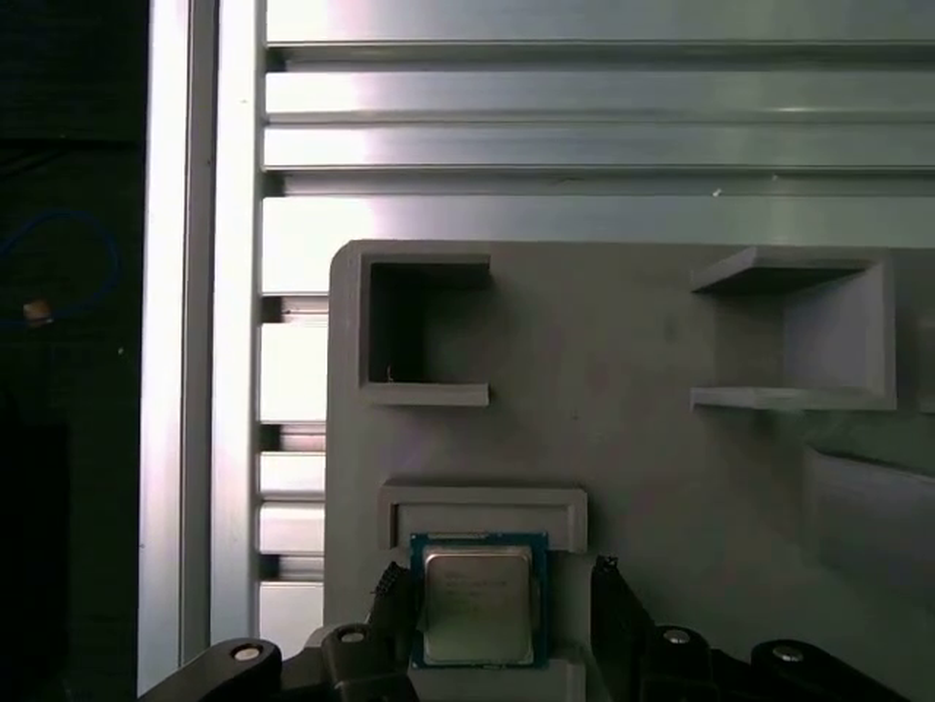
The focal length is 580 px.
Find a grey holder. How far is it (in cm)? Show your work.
Location: (820, 303)
Edge pixels: (719, 329), (893, 329)
Apparent size = 893 − 719 = 174 px
Physical size ≈ 4.6 cm
Depth = focal length × physical size / apparent size = 580 × 4.6 / 174 = 15.3 cm
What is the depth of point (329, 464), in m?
0.172
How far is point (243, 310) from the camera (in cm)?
18.1
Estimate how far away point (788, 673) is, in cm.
9.3
